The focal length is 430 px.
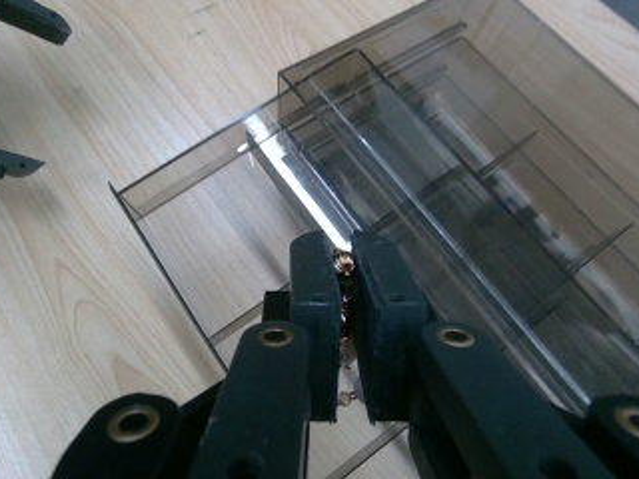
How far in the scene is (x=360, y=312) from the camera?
0.092 m

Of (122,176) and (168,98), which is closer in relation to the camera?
(122,176)

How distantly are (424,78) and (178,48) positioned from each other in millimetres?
184

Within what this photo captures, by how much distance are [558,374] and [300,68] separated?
16.0 cm

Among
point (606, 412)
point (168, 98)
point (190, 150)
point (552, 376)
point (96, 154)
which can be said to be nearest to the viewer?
point (606, 412)

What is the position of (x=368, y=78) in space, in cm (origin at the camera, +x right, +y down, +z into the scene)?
(2.2, -7.4, 20.0)

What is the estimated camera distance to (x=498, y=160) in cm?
28.1

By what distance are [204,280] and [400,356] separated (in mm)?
201

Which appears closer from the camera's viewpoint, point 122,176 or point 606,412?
point 606,412

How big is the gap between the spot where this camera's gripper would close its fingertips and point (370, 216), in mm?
95

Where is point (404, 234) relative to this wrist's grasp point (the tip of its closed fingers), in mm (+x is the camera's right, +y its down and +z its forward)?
(32, -11, 75)

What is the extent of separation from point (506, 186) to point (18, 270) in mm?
310

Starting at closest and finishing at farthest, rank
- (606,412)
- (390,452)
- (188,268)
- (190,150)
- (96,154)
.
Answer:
(606,412) < (190,150) < (390,452) < (188,268) < (96,154)

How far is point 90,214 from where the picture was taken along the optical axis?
0.890 feet

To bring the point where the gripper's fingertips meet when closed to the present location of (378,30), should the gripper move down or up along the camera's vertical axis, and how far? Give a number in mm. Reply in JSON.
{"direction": "up", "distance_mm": 108}

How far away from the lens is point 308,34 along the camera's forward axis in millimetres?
339

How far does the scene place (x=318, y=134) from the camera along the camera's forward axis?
0.640ft

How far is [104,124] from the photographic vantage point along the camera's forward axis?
0.969 feet

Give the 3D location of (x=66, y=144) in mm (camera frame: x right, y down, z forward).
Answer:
(-173, -65, 288)

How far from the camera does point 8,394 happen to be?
0.230 meters

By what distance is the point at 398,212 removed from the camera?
17.8 centimetres

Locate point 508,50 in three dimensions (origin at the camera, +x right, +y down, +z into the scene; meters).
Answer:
(0.104, -0.104, 0.243)

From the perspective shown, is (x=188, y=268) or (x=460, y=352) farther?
(x=188, y=268)

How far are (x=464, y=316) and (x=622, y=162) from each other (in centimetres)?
12.7

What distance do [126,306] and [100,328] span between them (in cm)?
1.9

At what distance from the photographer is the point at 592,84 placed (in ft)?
0.718

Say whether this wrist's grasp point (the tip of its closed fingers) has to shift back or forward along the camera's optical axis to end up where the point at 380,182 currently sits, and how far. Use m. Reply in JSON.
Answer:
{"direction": "forward", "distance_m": 0.067}
